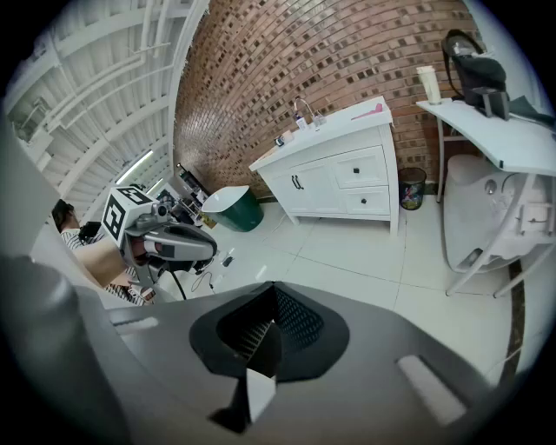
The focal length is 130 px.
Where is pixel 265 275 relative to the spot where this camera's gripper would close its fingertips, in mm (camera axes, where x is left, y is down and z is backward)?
(113, 488, -1092)

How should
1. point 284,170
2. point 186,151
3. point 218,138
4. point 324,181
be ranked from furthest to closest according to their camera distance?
point 186,151 → point 218,138 → point 284,170 → point 324,181

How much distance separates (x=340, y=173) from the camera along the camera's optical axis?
713 millimetres

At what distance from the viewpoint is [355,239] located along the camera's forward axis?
93.6 cm

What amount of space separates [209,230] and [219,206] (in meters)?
1.145

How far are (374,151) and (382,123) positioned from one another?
0.487 feet

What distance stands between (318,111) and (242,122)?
0.935 metres

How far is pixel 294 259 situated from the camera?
1.140 m

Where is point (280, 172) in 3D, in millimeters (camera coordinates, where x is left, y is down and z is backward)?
(-18, -366, -1001)

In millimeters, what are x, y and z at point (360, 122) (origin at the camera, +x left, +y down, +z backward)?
(-352, -411, -426)

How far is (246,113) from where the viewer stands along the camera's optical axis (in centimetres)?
122.2

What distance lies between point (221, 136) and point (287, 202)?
1.510 m

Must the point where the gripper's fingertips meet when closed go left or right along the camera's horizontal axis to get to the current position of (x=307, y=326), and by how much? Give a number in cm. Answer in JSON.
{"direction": "right", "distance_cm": 2.3}

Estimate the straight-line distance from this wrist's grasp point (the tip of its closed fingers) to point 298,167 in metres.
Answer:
0.874

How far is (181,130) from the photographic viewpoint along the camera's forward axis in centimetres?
212.7

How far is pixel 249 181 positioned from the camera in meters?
2.239

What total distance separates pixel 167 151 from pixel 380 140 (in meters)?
5.288

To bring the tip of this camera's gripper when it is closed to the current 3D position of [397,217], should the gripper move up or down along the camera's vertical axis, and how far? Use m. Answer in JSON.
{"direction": "up", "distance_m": 0.060}

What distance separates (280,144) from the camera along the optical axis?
1204 millimetres

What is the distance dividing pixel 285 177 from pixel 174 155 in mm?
4565

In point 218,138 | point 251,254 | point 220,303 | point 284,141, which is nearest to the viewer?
point 220,303

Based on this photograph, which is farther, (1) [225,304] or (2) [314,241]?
(2) [314,241]

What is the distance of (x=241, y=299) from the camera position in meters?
0.071

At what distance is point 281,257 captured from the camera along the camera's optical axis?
1248mm

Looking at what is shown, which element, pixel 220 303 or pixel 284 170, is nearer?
pixel 220 303

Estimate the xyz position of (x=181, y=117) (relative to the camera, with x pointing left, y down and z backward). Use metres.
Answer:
(1.844, -1.928, -1.782)

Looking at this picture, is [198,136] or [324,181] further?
[198,136]
